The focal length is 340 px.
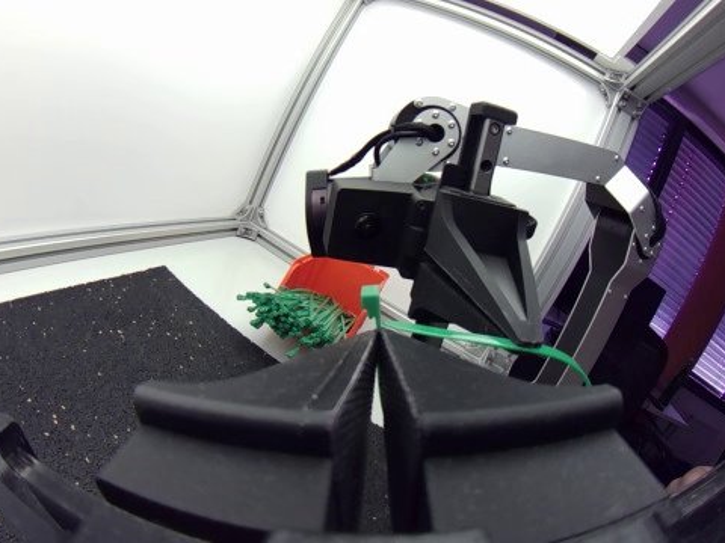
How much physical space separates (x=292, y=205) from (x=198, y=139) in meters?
0.32

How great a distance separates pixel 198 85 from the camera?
0.53m

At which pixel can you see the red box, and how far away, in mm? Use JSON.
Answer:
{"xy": [339, 278], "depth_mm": 705}

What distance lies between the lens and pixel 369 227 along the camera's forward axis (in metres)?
0.21

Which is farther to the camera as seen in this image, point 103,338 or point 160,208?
point 160,208

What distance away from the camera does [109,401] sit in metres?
0.27

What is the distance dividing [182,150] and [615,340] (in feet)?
4.93

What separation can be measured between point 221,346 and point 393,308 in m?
0.45

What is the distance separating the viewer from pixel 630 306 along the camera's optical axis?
1.41 meters

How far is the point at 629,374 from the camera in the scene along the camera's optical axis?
1026 mm

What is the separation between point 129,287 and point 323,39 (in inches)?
29.04

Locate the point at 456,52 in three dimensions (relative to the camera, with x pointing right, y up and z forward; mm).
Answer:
(221, 517, 667)

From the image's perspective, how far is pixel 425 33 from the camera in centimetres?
68.0

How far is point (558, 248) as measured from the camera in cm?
65.4

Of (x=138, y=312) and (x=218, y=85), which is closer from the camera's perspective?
(x=138, y=312)

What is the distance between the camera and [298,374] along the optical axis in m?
0.06

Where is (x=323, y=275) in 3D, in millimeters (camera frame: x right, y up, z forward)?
(-80, -8, 706)
